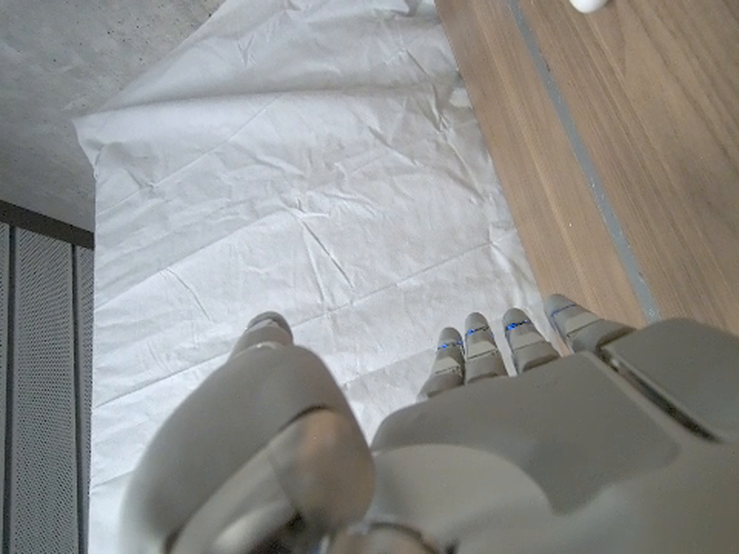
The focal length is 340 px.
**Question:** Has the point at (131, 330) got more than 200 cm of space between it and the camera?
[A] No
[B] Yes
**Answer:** A

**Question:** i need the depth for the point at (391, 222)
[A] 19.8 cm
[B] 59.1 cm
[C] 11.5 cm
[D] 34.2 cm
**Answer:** B

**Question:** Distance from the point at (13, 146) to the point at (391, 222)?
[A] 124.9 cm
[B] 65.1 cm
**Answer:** A

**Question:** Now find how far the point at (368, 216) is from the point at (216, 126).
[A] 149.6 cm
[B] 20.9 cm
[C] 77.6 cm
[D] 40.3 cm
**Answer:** D

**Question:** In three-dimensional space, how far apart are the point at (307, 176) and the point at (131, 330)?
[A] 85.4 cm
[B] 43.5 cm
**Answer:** B

